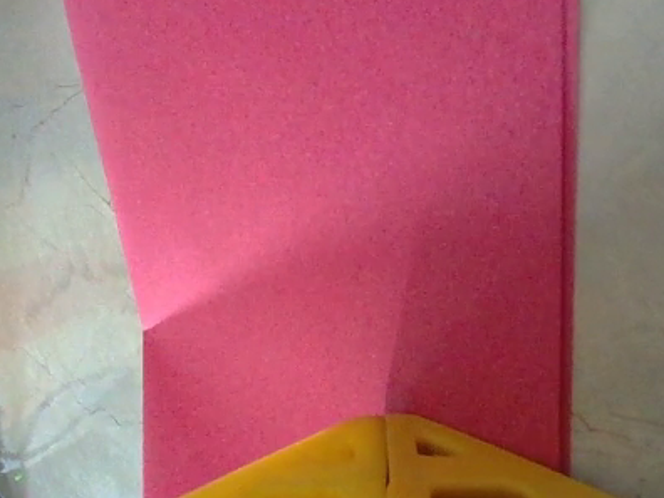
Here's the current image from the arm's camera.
<question>closest to cam between the spot at x=200, y=170 and the spot at x=409, y=148?</question>
<answer>The spot at x=409, y=148 sits closer.</answer>
<question>Find the distance between the spot at x=0, y=406 and the camera. Answer in cm.</question>
<answer>The depth is 31.1 cm.</answer>
<question>Which sits in front relative to the camera, the spot at x=202, y=349 or the spot at x=654, y=327?</question>
<answer>It's the spot at x=654, y=327.</answer>
<question>need distance the spot at x=222, y=66 to the spot at x=654, y=327
Answer in cm.</question>
<answer>6.6 cm</answer>
<question>How far is the spot at x=222, y=66 from where the picture was taken (cm)?</question>
<answer>The camera is 9.3 cm from the spot at x=222, y=66.</answer>
<question>From the camera, how far is the spot at x=609, y=403 (cm)?</question>
<answer>Looks like 6.6 cm.</answer>
<question>Next, the distance between the spot at x=0, y=406 and the spot at x=200, y=170. Answer in cm.</question>
<answer>Around 25.5 cm.</answer>
